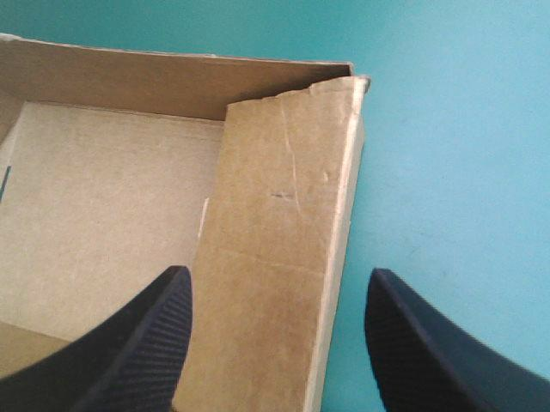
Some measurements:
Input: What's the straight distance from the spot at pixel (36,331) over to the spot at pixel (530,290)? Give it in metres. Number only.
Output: 0.331
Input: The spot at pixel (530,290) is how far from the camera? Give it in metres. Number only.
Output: 0.252
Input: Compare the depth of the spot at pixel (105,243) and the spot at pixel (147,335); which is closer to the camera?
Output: spot at pixel (147,335)
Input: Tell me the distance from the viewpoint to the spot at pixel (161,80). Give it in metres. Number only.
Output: 0.257
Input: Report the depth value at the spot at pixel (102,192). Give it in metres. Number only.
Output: 0.321
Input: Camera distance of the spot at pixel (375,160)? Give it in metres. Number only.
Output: 0.286
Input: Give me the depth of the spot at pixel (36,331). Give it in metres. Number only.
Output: 0.311
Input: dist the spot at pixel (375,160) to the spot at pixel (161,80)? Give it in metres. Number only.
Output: 0.147
